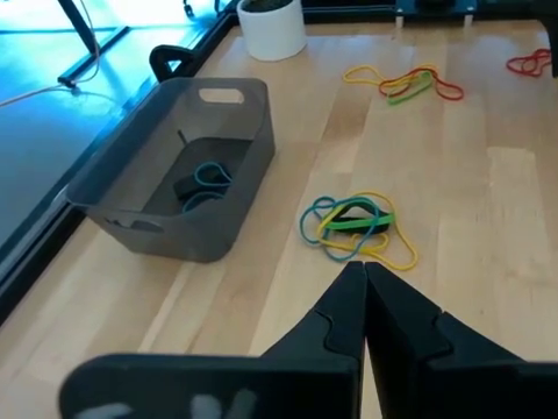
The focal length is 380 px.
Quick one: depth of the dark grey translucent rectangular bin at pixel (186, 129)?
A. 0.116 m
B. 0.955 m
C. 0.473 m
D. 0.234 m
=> C.
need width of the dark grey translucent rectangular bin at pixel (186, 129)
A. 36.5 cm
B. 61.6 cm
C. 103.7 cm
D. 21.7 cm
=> D.
